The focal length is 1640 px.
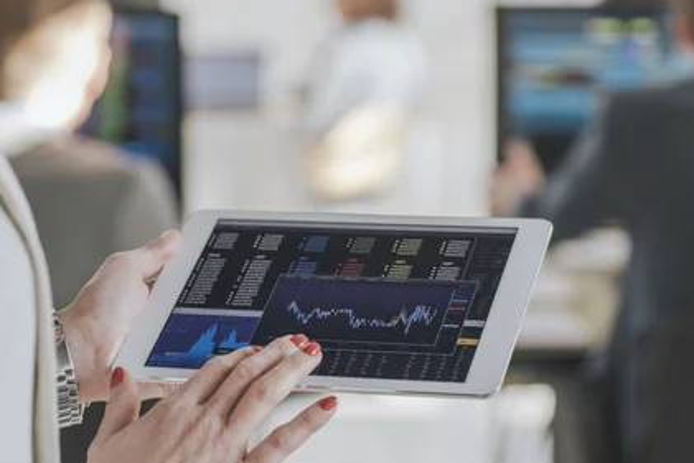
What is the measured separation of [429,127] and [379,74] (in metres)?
0.85

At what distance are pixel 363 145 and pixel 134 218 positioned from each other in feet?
10.5

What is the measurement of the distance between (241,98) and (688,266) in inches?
178

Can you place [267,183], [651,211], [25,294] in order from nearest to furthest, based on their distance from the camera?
1. [25,294]
2. [651,211]
3. [267,183]

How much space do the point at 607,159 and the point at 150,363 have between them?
1.48 m

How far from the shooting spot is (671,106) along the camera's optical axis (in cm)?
228

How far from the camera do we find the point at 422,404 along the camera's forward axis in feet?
14.7

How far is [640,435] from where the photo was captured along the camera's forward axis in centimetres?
219

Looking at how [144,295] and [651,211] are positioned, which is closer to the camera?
[144,295]

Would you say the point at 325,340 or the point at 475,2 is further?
the point at 475,2

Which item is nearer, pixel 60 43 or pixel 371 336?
pixel 371 336

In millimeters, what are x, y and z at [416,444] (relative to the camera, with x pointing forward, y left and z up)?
(4161, -176, -540)

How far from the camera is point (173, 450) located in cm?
84

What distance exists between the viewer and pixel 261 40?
25.7 feet

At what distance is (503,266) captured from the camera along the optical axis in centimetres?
92

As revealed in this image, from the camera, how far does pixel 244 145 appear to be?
599 centimetres

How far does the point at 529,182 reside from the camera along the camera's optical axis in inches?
110

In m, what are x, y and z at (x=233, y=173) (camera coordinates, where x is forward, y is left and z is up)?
(5.87, 0.41, 0.21)

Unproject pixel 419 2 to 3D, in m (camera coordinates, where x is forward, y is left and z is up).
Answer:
(7.75, -0.34, 1.08)

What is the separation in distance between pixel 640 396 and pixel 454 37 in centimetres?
561

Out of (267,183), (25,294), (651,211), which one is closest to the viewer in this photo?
(25,294)

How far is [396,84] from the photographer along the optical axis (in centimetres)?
651

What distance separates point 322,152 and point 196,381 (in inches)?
172
